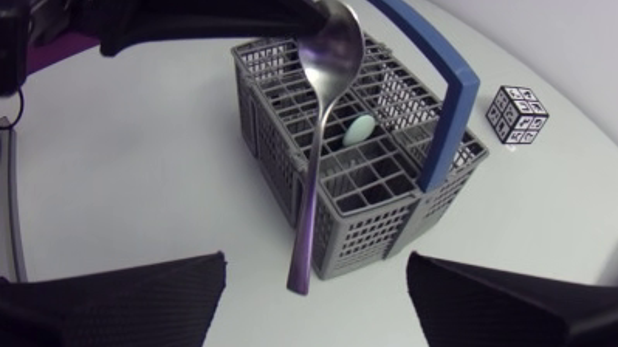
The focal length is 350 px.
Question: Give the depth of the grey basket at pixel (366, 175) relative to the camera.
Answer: It's 10 in away.

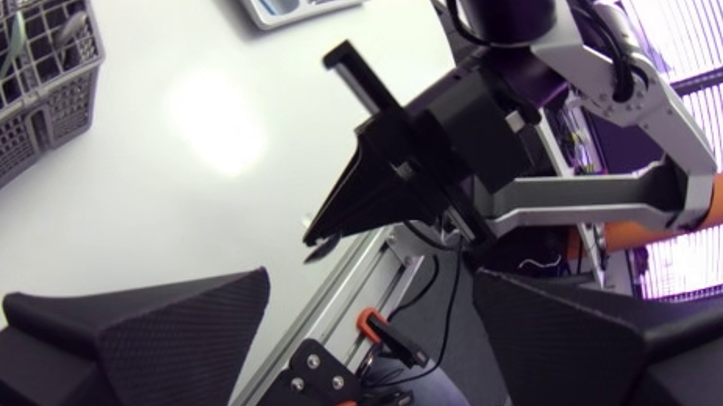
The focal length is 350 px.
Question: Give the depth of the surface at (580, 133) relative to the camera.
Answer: It's 58 in away.

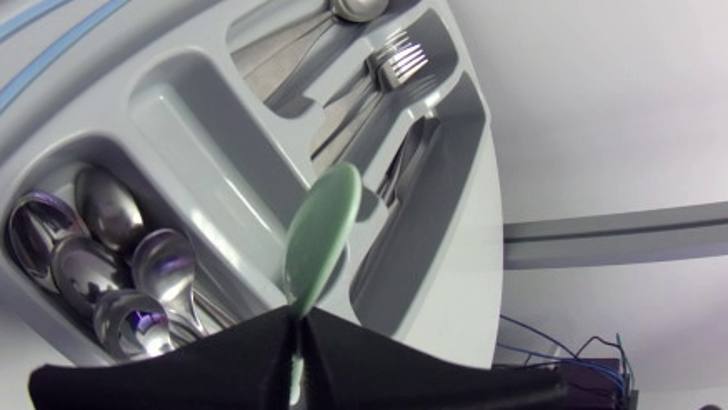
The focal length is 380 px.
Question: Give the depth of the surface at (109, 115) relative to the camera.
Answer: It's 4 in away.

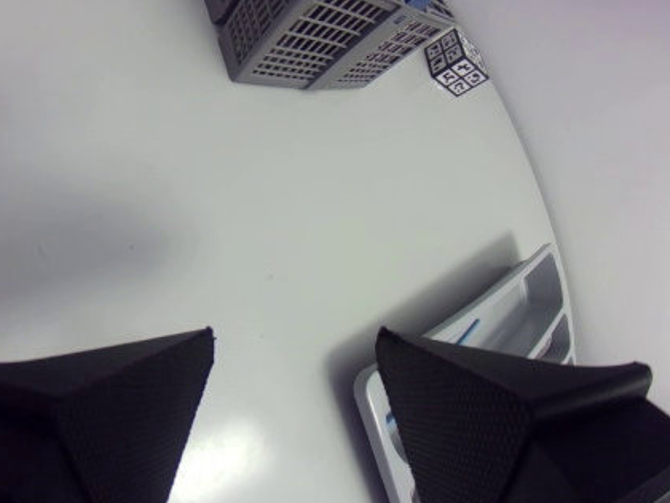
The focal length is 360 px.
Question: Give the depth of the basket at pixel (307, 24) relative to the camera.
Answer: It's 8 in away.

